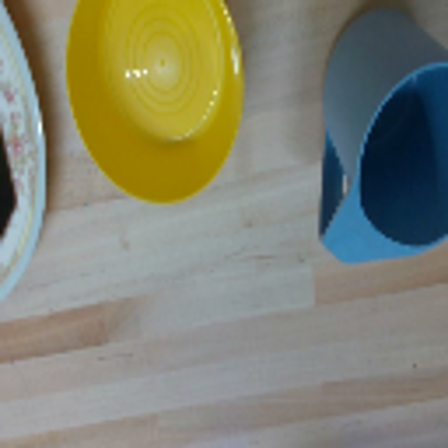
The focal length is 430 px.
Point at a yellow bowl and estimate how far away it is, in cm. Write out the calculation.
Location: (155, 89)
Edges: (71, 101), (239, 101)
Apparent size = 239 - 71 = 168 px
Real size ≈ 12.3 cm
Depth = focal length · real size / apparent size = 430 · 12.3 / 168 = 31.5 cm
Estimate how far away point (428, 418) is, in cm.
44.8
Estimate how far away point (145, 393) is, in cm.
43.4
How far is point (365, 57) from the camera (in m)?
0.28
